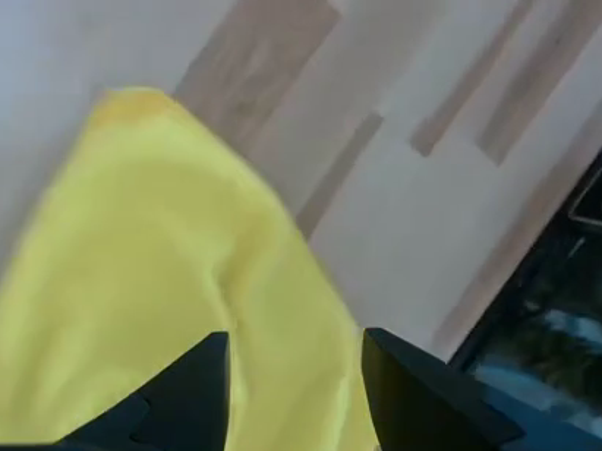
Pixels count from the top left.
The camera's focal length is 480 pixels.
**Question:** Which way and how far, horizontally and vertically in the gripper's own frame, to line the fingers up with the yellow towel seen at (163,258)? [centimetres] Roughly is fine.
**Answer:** Shift 5 centimetres to the left and 2 centimetres down.

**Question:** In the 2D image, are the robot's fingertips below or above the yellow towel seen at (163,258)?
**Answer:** In the 2D image, the robot's fingertips are below the yellow towel seen at (163,258).

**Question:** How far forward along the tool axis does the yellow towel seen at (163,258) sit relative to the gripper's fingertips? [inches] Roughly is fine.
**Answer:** Approximately 5 inches.

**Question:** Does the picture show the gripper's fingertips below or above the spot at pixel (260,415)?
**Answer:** The gripper's fingertips appear above the spot at pixel (260,415) in the picture.

